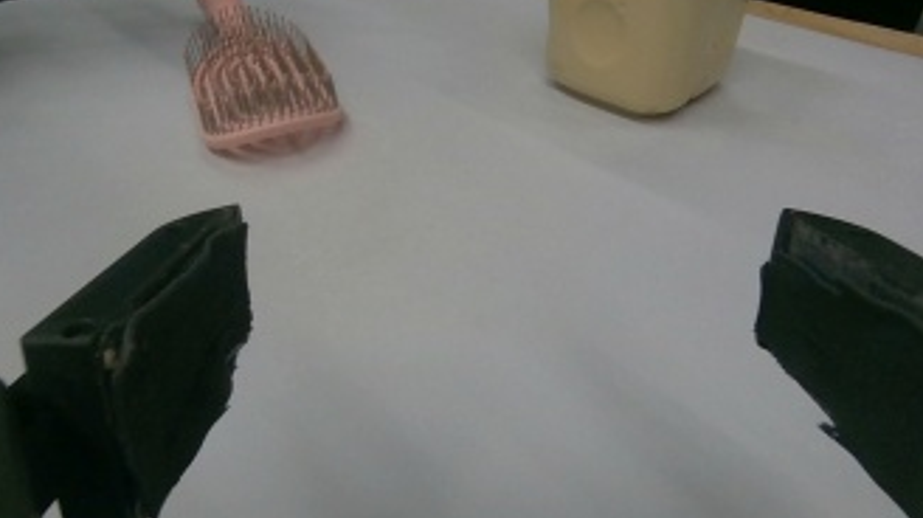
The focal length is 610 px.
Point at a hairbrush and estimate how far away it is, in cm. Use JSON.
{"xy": [257, 80], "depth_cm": 32.0}
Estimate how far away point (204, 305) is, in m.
0.08
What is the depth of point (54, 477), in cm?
6.4
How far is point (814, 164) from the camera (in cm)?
27.7
